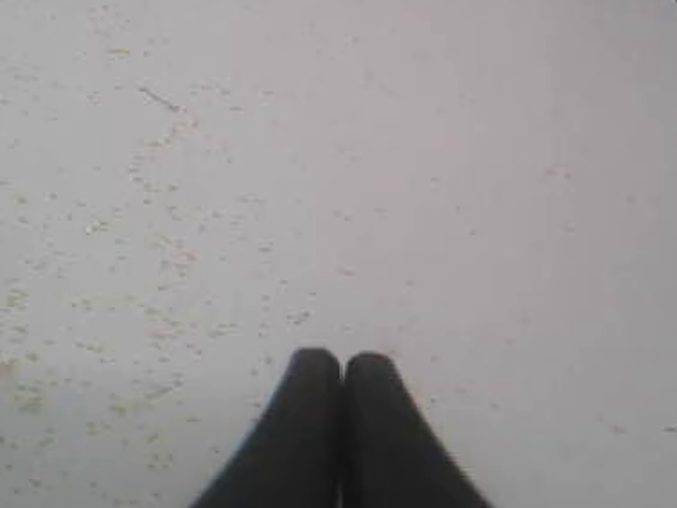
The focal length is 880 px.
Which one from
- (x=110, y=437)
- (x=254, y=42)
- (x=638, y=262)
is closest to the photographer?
(x=110, y=437)

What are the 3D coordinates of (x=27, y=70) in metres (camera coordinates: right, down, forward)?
(-0.175, -0.103, 0.496)

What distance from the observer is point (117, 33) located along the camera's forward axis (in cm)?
54.0

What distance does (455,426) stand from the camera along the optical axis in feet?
1.06

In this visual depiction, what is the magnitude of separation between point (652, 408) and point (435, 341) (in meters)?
0.08

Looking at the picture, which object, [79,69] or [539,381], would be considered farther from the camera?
[79,69]

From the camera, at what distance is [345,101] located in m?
0.49

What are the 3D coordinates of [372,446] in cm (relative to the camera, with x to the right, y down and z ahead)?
(0.3, 1.9, 9.2)

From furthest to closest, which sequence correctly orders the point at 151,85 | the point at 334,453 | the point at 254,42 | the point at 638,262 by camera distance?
the point at 254,42
the point at 151,85
the point at 638,262
the point at 334,453

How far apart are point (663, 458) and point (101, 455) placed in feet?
0.64

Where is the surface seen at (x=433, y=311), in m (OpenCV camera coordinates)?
(0.039, 0.023, 0.367)

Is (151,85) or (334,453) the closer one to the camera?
(334,453)

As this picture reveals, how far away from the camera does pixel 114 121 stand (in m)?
0.46

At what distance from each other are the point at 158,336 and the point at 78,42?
25.5cm

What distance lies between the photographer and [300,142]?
1.500 feet

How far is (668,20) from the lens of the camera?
606 millimetres

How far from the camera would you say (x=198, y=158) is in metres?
0.44

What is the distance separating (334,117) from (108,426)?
22.5cm

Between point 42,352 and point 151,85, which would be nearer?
point 42,352

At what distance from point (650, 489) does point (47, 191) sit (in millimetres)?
283

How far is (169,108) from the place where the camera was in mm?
475

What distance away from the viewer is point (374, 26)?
0.57m

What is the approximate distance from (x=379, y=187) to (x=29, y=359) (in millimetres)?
180
